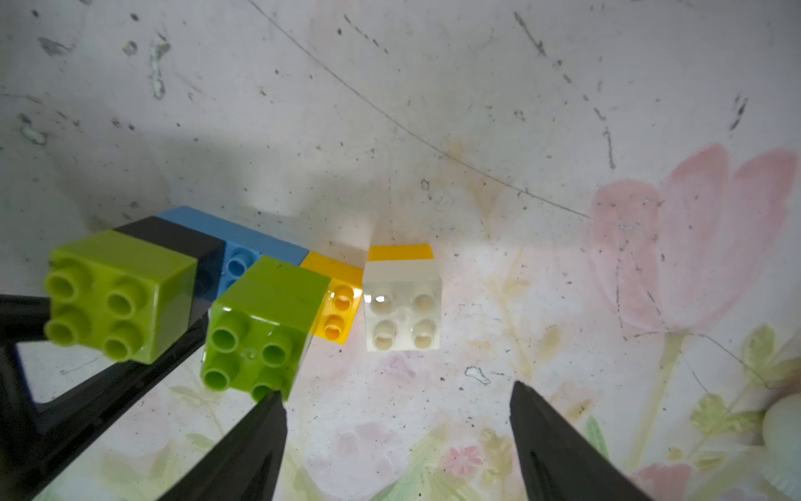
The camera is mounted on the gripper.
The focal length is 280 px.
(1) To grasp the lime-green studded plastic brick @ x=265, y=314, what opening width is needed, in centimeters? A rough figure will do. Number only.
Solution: 3
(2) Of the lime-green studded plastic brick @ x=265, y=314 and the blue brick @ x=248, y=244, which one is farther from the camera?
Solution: blue brick
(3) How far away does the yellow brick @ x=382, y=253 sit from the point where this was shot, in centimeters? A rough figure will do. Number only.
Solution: 14
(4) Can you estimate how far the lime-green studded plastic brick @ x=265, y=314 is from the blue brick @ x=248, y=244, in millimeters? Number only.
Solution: 45
